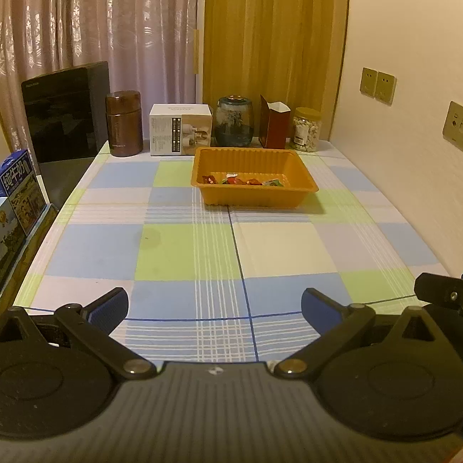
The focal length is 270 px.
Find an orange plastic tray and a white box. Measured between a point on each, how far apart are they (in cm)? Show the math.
Orange plastic tray: at (262, 164), depth ≈ 69.3 cm
White box: at (179, 129), depth ≈ 72.7 cm
Gap across the image ≈ 25.5 cm
Depth gap = 72.7 - 69.3 = 3.4 cm
Straight-line distance = √(gap across the image² + depth gap²) = √(25.5² + 3.4²) = 25.7 cm
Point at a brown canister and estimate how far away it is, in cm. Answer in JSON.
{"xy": [122, 105], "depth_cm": 67.2}
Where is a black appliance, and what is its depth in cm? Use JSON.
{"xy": [64, 103], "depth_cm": 81.3}
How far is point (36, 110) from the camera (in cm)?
80.6
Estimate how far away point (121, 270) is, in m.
0.42
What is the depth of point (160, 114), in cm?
69.5
